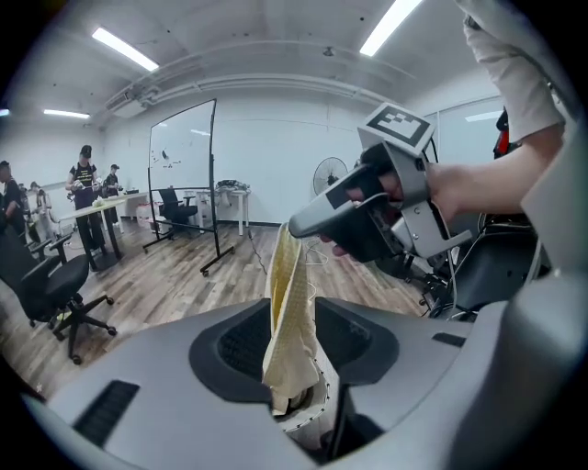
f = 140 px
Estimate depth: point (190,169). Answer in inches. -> around 45.6in
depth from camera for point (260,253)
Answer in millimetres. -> around 1755mm
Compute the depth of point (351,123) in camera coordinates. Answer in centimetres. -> around 222.7cm
